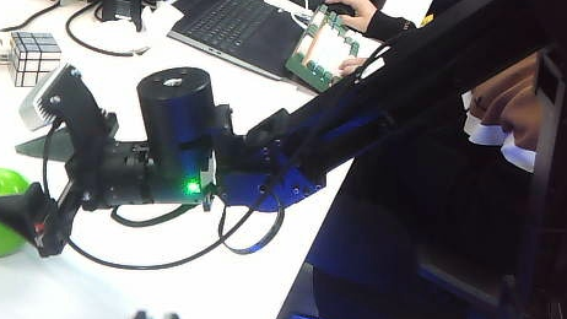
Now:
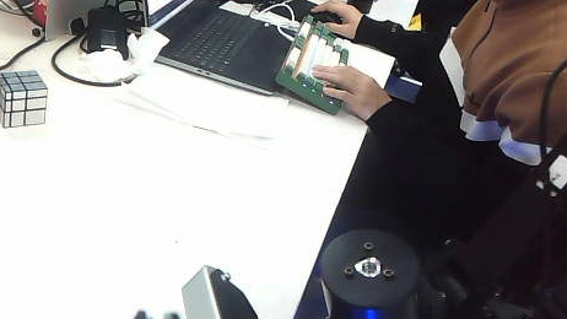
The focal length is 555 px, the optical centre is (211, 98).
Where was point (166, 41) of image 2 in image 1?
[180, 16]
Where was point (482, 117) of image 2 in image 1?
[487, 121]
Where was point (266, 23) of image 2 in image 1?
[280, 9]
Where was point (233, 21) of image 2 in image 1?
[247, 4]
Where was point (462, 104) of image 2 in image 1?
[467, 107]
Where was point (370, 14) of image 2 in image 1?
[383, 9]
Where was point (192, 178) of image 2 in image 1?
hidden
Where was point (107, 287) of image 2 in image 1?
[108, 249]
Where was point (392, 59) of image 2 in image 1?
hidden
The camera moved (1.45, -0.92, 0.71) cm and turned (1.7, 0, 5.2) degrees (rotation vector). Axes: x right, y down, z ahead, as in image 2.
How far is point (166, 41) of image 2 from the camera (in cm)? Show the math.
In image 1: (180, 16)
Lens distortion: small
With the camera's turn undone = (180, 16) rotated by (-1.7, 0, -5.2) degrees = (174, 36)
Disparity in x = 174 - 166 = 8 px, too small to triangulate
Depth: about 96.6 cm
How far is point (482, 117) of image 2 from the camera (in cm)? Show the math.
In image 1: (487, 121)
Lens distortion: small
With the camera's turn undone = (487, 121) rotated by (-1.7, 0, -5.2) degrees = (489, 112)
Disparity in x = 489 - 482 = 7 px, too small to triangulate
Depth: about 95.7 cm
